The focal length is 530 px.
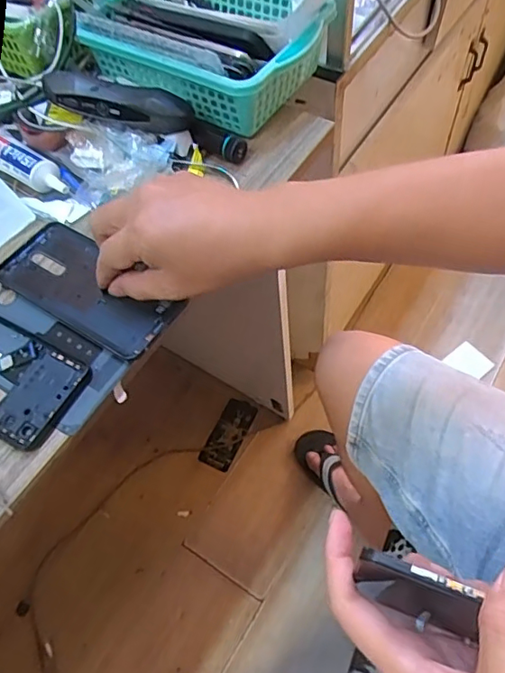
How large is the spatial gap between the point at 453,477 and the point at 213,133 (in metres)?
0.40

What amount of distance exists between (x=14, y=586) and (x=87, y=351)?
2.721ft

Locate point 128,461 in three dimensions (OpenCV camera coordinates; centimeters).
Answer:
(-26.1, 26.2, 112.1)

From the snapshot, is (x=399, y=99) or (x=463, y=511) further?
(x=399, y=99)

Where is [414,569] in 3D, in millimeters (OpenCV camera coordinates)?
(80, 116, 265)

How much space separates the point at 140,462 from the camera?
1124 mm

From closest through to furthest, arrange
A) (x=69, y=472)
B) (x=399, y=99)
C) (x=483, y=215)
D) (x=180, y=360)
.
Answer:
1. (x=483, y=215)
2. (x=399, y=99)
3. (x=69, y=472)
4. (x=180, y=360)

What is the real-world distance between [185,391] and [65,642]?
52.5cm

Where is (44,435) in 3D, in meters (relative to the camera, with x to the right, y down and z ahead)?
(-0.149, 0.071, 0.382)

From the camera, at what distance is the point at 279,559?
1.02 metres

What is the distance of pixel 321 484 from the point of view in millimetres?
1076

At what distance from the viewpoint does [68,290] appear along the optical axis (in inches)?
17.53

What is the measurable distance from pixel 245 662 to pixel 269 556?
0.18m

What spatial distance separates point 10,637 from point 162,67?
1005 mm

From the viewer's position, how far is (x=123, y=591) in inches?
40.35

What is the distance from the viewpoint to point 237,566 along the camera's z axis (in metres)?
1.02

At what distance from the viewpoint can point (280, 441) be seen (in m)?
1.12

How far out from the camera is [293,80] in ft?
1.73

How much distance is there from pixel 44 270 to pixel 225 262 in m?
0.19

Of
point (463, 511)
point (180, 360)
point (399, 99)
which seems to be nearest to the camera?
point (463, 511)

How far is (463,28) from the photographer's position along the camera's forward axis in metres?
0.95

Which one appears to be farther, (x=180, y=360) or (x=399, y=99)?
(x=180, y=360)

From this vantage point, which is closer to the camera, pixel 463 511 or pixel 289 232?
pixel 289 232
